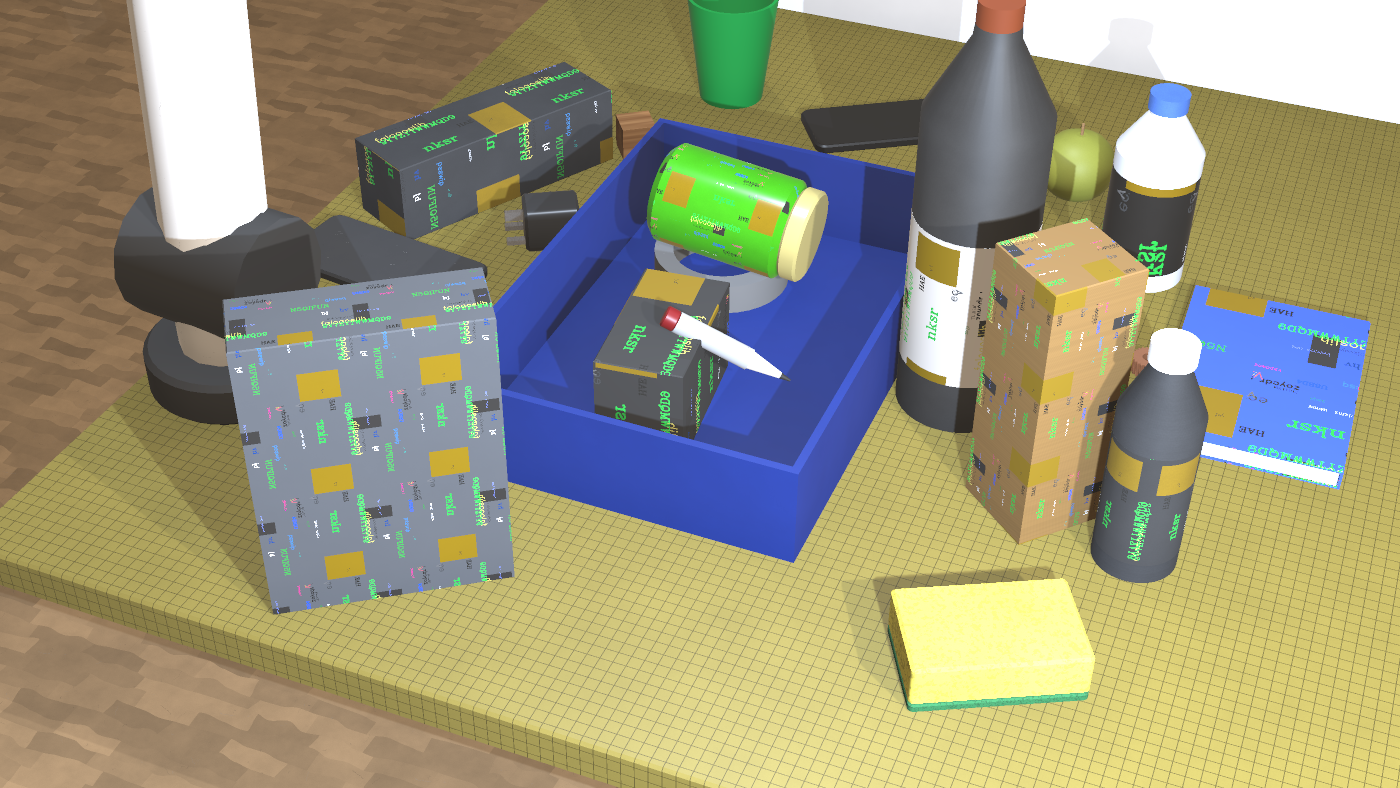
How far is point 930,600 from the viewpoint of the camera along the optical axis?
1130mm

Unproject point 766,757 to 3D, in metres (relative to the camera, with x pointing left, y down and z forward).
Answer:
(-0.038, 0.210, 1.077)

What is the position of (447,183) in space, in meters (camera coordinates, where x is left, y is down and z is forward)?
(0.204, -0.170, 1.503)

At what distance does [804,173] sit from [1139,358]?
307mm

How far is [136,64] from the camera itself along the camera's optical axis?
3.953ft

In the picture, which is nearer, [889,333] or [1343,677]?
[1343,677]

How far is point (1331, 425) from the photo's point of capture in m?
1.30

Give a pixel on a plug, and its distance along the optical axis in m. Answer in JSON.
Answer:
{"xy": [541, 218], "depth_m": 1.475}

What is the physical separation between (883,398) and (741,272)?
190mm

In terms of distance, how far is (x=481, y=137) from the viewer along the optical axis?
4.942ft

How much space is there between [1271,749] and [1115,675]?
0.10 meters

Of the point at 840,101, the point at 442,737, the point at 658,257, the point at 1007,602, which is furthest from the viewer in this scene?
the point at 442,737

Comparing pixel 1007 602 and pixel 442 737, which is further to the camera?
pixel 442 737

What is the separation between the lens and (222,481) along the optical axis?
1.27 m

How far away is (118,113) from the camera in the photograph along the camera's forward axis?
3531 mm

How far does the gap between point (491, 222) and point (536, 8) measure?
2.47 meters

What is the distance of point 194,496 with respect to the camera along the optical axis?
125.5cm

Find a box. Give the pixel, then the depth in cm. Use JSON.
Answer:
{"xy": [484, 150], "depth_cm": 151.2}

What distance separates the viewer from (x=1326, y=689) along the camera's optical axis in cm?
112.3
